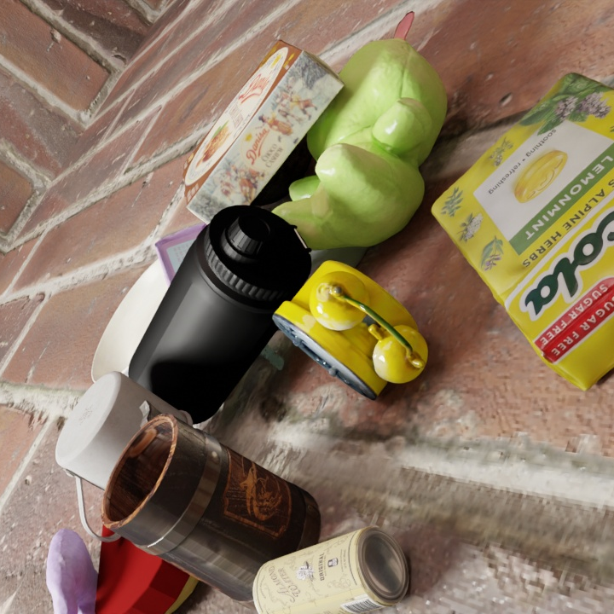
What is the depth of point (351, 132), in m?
0.548
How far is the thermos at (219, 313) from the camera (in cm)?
58.9
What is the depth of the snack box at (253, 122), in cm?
64.0
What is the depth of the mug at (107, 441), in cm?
57.6
